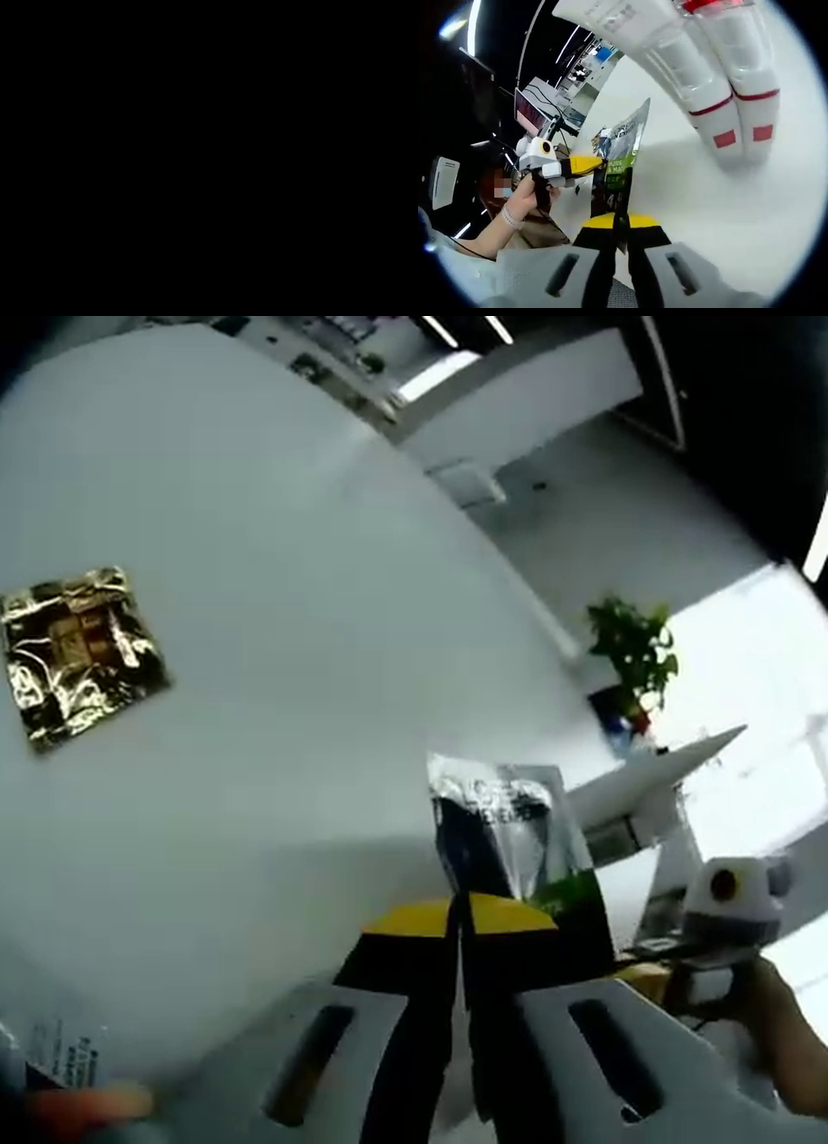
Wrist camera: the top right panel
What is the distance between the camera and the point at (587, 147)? About 411 millimetres.
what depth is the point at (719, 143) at About 71 millimetres.
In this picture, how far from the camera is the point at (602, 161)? About 197 millimetres.
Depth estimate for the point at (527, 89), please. About 3220 millimetres.
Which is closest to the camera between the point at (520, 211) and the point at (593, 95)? The point at (520, 211).
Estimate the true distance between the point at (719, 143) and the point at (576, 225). About 288 millimetres.
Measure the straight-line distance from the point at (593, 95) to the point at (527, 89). About 2269 millimetres.
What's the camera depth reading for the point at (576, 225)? About 248 millimetres.
